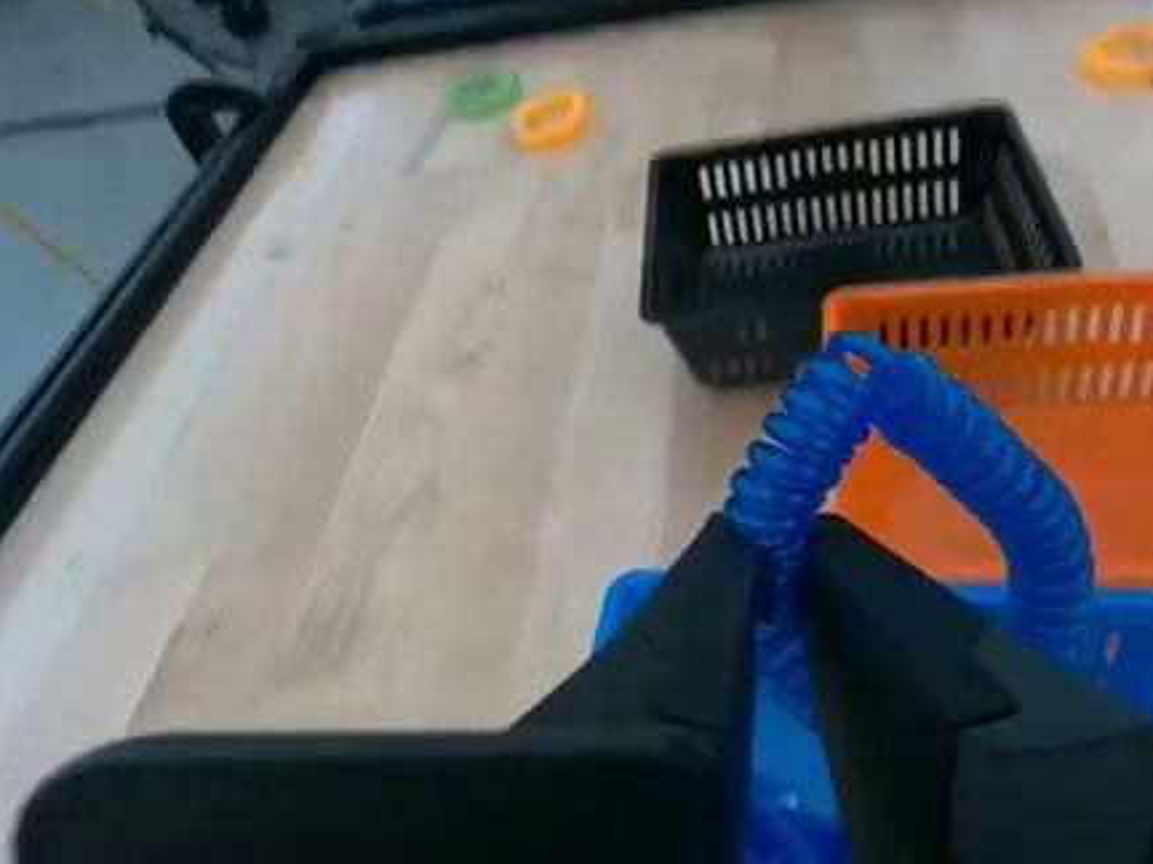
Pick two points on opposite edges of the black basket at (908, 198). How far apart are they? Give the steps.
Actual size ≈ 15.5 cm
Opposite edges: (644, 278), (1058, 216)
Apparent size = sqrt((1058 - 644)^2 + (278 - 216)^2) = 419 px
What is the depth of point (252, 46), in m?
2.31
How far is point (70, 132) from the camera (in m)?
2.71
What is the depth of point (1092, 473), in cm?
30.0
